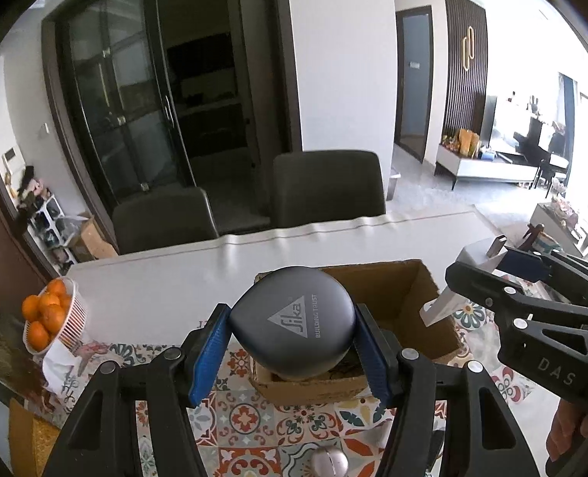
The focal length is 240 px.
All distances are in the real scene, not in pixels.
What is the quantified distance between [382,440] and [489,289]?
298 mm

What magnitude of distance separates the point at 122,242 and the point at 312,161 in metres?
0.69

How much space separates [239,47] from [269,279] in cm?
159.9

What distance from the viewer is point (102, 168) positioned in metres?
1.24

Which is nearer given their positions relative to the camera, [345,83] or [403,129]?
[345,83]

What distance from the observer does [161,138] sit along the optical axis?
1258mm

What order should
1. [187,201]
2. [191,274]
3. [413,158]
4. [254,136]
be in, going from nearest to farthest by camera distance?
1. [191,274]
2. [187,201]
3. [254,136]
4. [413,158]

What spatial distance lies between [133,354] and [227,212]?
1.76 meters

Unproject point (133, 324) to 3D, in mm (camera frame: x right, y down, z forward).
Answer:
(-364, 191, 422)

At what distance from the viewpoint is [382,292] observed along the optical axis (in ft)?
1.11

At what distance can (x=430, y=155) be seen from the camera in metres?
2.47

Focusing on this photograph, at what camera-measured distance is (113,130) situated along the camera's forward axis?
1116mm

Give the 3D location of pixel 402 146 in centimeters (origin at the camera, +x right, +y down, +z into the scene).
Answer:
(165.0, -142.3, 316.6)

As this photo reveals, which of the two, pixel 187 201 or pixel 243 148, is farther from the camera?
pixel 243 148

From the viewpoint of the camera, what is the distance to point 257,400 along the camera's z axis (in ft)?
1.02

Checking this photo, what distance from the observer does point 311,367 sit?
9.3cm

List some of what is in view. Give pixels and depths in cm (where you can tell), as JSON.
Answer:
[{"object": "patterned tile cloth", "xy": [254, 417], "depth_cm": 28.8}, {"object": "pale mouse", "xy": [329, 462]}, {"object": "open cardboard box", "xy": [409, 294], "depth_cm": 34.1}, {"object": "round grey Sika case", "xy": [293, 321], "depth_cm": 9.8}]

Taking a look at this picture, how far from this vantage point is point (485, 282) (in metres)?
0.10
